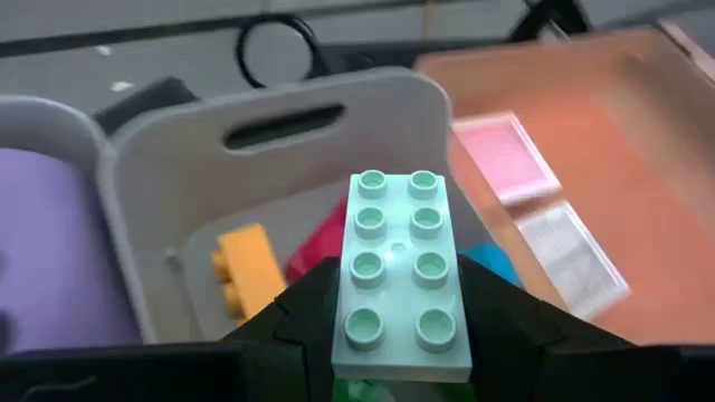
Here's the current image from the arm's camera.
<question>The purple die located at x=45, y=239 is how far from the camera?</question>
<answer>9.3 cm.</answer>
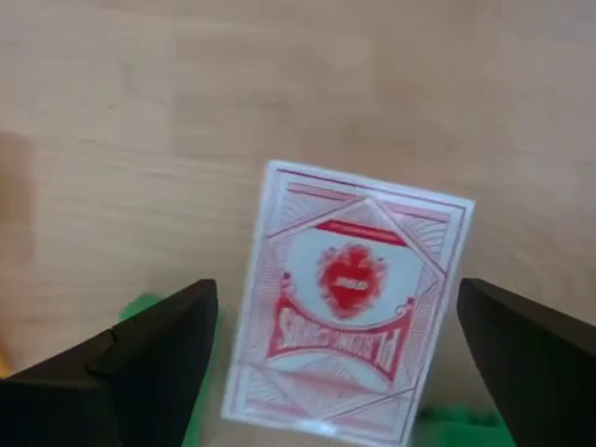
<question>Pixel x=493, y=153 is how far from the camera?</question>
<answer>14.6 cm.</answer>
